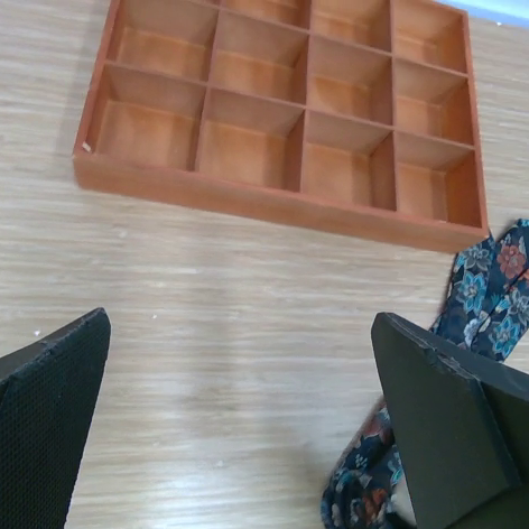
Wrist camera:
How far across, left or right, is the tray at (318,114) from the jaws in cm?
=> right: 6.1
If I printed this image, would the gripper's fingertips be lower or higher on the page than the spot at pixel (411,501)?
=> higher
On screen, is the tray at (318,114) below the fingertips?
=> no
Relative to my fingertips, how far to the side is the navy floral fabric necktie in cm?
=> right: 24.4
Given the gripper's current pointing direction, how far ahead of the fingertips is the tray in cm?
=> 26.2
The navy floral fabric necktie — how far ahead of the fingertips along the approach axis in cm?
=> 17.5
